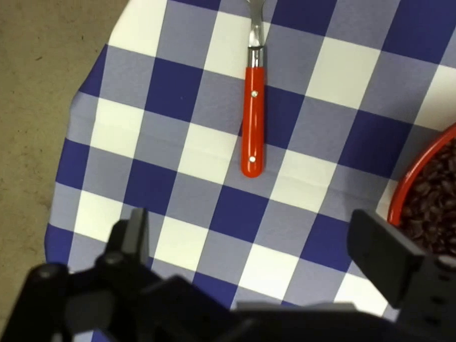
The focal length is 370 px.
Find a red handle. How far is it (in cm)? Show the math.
Position in the image: (251, 155)
Edges: (251, 177), (254, 67)
Size in pixels = sqrt((254 - 251)^2 + (177 - 67)^2) = 110 px
Actual size ≈ 8.4 cm
Depth = focal length * actual size / size in pixels = 370 * 8.4 / 110 = 28.3 cm
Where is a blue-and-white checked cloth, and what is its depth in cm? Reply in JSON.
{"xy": [383, 64], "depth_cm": 26.7}
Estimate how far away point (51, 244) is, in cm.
36.7
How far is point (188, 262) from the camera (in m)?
0.343
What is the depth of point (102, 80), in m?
0.310
